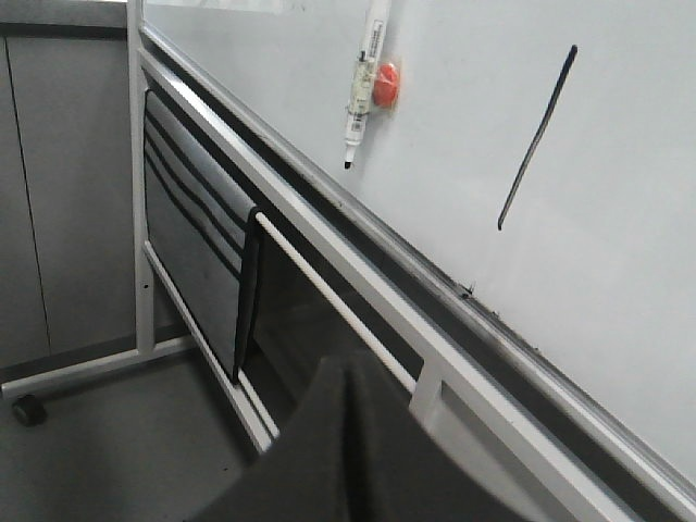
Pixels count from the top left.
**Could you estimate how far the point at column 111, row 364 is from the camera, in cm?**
Roughly 123.3 centimetres

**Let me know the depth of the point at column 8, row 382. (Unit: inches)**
Roughly 43.8 inches

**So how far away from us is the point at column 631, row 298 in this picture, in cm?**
Roughly 26.5 centimetres

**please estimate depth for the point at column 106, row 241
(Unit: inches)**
Roughly 41.6 inches

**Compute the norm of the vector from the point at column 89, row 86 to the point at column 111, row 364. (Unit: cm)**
Roughly 65.1 centimetres

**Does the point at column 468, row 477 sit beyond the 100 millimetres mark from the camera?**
No

